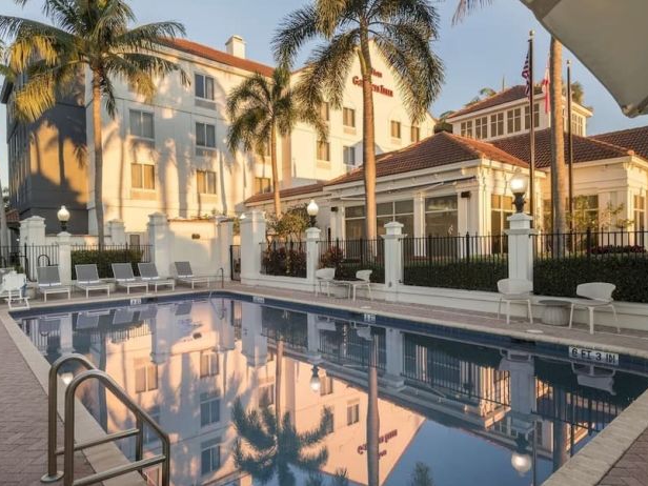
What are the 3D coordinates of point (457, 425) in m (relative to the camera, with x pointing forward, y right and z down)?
(5.47, 1.65, 2.26)

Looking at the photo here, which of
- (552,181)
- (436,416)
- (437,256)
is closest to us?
(436,416)

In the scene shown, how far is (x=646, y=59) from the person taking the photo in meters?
2.77

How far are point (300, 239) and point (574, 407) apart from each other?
1702cm

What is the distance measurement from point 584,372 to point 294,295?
32.1ft

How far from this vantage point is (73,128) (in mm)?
25652

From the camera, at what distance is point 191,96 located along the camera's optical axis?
27.8m

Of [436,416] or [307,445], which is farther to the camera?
[436,416]

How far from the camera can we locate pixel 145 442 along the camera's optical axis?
4857 mm

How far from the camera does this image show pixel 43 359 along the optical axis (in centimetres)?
708

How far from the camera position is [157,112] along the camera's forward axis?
86.9 feet

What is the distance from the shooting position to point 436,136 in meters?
19.6

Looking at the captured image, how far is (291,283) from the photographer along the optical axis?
1731cm

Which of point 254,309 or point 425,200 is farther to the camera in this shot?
point 425,200

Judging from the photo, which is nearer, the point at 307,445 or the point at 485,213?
the point at 307,445

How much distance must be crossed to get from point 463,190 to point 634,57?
1377 centimetres

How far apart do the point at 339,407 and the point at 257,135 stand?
18.6 metres

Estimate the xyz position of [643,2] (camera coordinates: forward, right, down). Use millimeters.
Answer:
(2318, 1650, -1244)

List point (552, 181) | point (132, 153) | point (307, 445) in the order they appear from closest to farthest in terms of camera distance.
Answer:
1. point (307, 445)
2. point (552, 181)
3. point (132, 153)

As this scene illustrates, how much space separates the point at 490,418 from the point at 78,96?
28831 millimetres

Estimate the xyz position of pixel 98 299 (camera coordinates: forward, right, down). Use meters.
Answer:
(14.59, -7.69, 1.92)

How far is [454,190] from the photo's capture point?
16.7m

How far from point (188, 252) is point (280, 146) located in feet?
46.9
